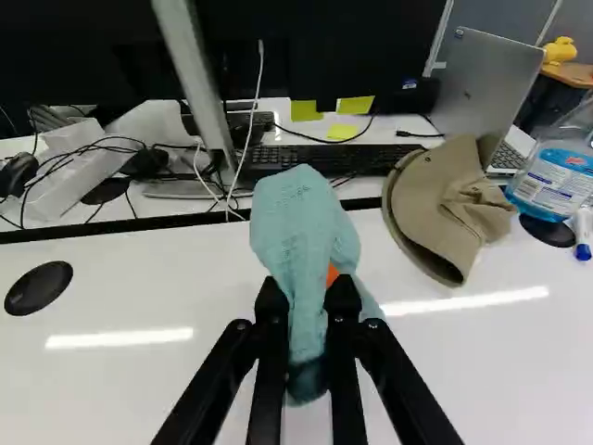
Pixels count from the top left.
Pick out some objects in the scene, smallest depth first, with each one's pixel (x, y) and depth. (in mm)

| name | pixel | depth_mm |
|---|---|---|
| black round disc | [557, 235] | 366 |
| beige cap | [439, 205] | 387 |
| black computer monitor | [340, 76] | 402 |
| silver laptop | [486, 79] | 426 |
| black round disc | [109, 189] | 438 |
| black keyboard | [331, 160] | 464 |
| yellow sticky note | [301, 110] | 470 |
| yellow sticky note | [351, 105] | 488 |
| black keyboard | [505, 157] | 501 |
| yellow sticky note | [336, 132] | 621 |
| black keyboard | [265, 120] | 638 |

